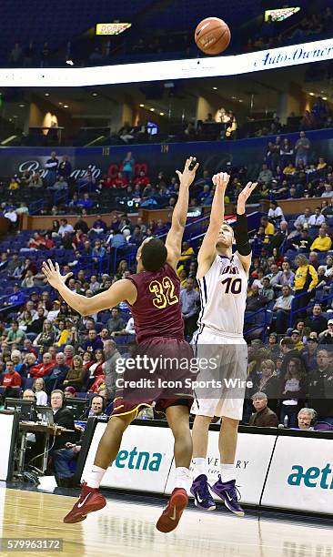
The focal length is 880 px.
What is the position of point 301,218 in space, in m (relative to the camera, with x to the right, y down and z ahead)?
(3.36, -1.48, 21.97)

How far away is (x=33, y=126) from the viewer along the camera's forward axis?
41.6 m

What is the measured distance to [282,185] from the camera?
27359 millimetres

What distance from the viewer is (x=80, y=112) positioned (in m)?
43.0

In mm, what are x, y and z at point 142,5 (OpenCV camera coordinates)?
(-1091, -12331, 40000)

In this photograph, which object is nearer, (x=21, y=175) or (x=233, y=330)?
(x=233, y=330)

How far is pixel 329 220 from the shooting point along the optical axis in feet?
69.8

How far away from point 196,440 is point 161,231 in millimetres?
18079

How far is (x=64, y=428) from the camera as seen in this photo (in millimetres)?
13289

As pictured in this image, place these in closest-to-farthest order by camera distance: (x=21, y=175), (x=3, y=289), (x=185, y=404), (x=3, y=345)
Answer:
(x=185, y=404) → (x=3, y=345) → (x=3, y=289) → (x=21, y=175)

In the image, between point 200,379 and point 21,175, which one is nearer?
point 200,379

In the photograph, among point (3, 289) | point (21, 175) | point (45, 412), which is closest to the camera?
point (45, 412)

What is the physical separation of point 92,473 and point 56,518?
54.4 inches

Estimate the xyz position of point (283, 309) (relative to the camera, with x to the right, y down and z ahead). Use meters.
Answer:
(2.22, 0.60, 16.81)

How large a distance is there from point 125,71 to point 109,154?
11.4ft

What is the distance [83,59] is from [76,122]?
4.81 meters

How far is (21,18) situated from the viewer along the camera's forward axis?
4147 cm

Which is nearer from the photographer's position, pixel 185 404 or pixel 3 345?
pixel 185 404

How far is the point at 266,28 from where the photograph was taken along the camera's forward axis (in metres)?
34.3

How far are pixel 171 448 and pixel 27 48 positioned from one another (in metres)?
32.2

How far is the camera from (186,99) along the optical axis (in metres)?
39.0

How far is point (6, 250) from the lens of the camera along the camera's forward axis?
30.0 metres

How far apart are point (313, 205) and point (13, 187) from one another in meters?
14.6
